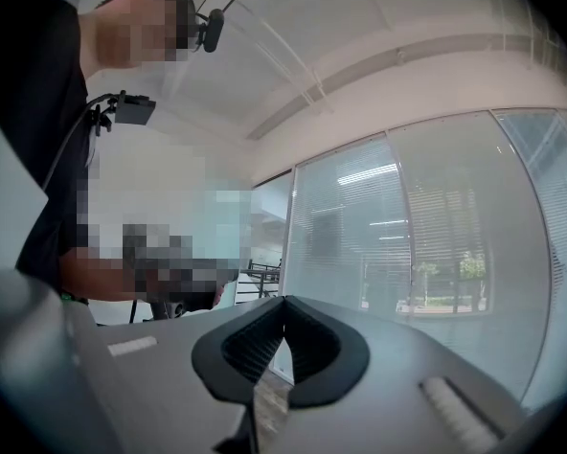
**Need depth of pixel (371,265) from the camera. In cm, please. Digits only.**
85.6

**Could you estimate how far pixel (303,249) is from the camera in cm? Digits only.**
125.2

**Hey, which is nearer the camera, pixel (316,103) or pixel (308,175)?**
pixel (308,175)

**Farther one, pixel (346,173) or pixel (277,310)?**
pixel (346,173)

**What's the straight distance from pixel (371,265) over to pixel (308,175) in cm? Digits only.**
103.3

**Estimate depth: pixel (402,283). In cm, please. Digits only.**
69.5

**Find the real distance, not the image one, between pixel (402,283) and pixel (303,249). In cm, please. Digits only.**
79.1

